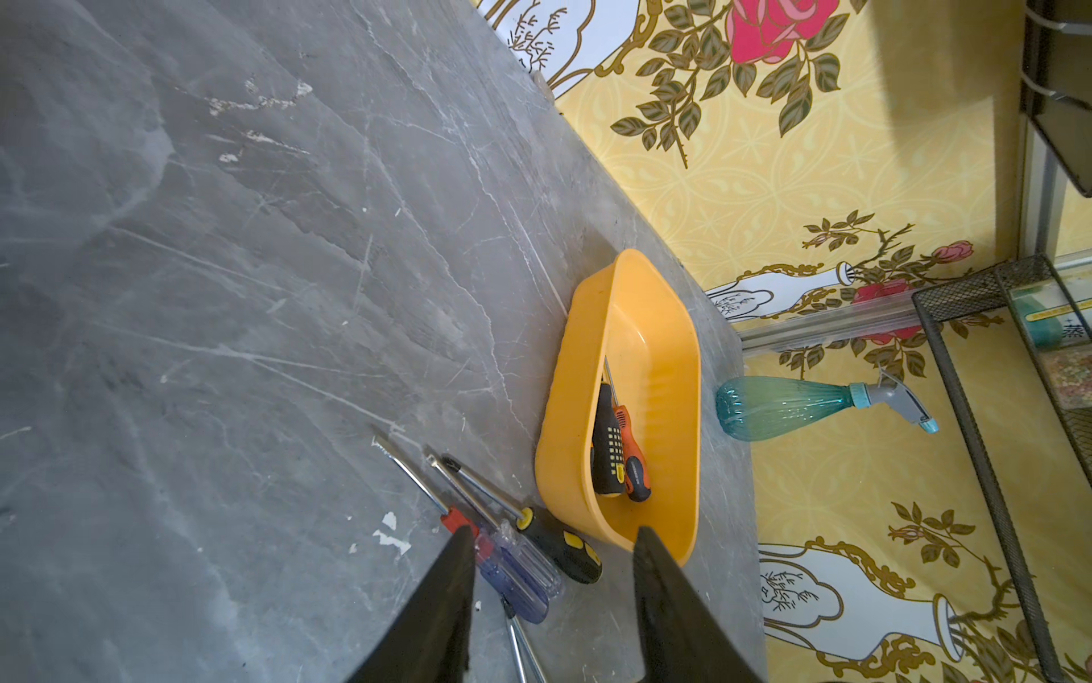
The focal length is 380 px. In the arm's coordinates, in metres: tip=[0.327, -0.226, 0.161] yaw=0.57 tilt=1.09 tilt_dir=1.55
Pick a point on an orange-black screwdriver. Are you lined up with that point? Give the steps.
Orange-black screwdriver: at (638, 489)
Where the gripper would land if lowered straight down: (328, 516)
Error right in the picture ≈ 0.258 m
Error up in the picture ≈ 0.010 m
Picture right, in the arm's axes = (cos(yaw), sin(yaw)) = (cos(0.57), sin(0.57)) = (0.842, 0.540)
Picture up, in the arm's axes = (-sin(yaw), cos(yaw)) = (-0.540, 0.842)
Move = error right × picture right + error up × picture up = 0.258 × (0.842, 0.540) + 0.010 × (-0.540, 0.842) = (0.212, 0.148) m
Goal = tip + move = (0.327, -0.226) + (0.212, 0.148) = (0.539, -0.078) m
Distance to move = √(0.212² + 0.148²) = 0.259 m
Lined up (within 0.02 m)? 0.259 ≥ 0.02, so no
